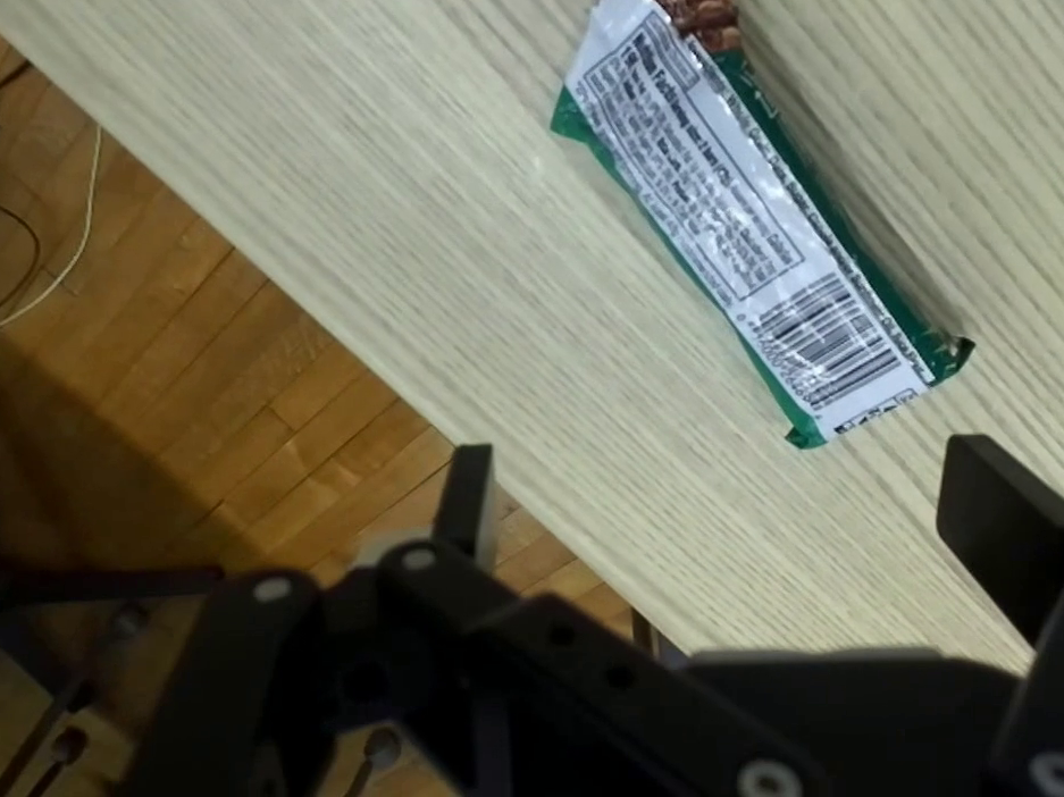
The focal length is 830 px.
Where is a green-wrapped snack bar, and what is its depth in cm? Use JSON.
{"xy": [743, 225], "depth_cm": 19.9}
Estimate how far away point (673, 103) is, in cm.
19.3
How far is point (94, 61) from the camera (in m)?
0.24
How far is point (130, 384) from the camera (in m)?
1.25
